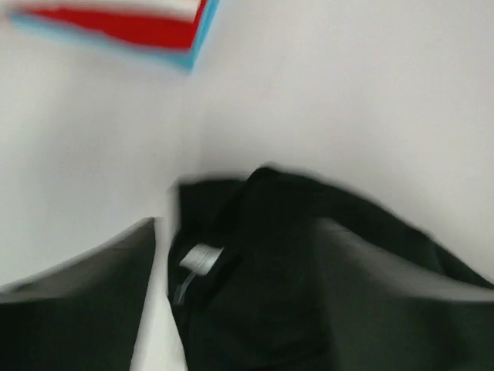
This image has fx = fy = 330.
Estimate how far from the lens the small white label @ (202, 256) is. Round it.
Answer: 26 centimeters
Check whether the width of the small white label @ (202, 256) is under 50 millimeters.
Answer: yep
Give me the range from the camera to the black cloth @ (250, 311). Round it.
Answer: 26 centimeters
